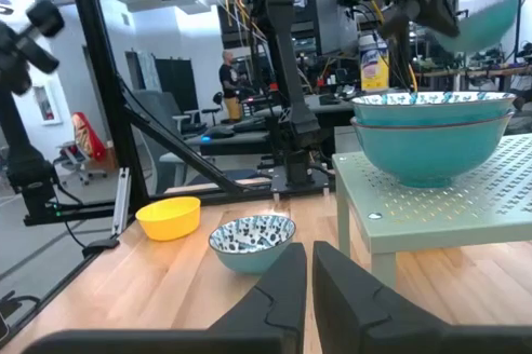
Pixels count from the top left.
If the robot picked up the top patterned bowl @ [424, 108], it would carry it to the yellow bowl @ [174, 226] by moving it to the left in the frame.
In image terms, the vertical direction the top patterned bowl @ [424, 108] must move to reach the yellow bowl @ [174, 226] is down.
toward the top patterned bowl @ [424, 108], the camera-relative depth direction for the yellow bowl @ [174, 226]: closer
